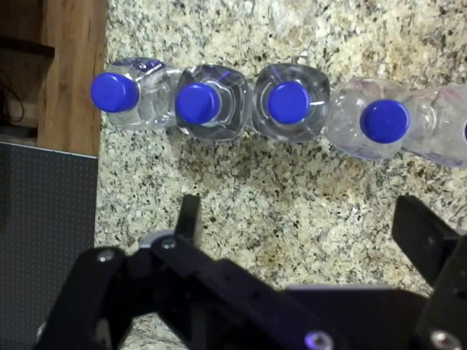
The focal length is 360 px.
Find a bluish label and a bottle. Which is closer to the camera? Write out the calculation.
Bluish label: pixel (145, 64), depth ~ 30.7 cm
Bottle: pixel (292, 88), depth ~ 24.5 cm
Depths: 24.5 < 30.7
Closer: bottle
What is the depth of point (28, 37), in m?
1.36
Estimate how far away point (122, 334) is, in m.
0.11
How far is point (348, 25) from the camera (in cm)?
39.6
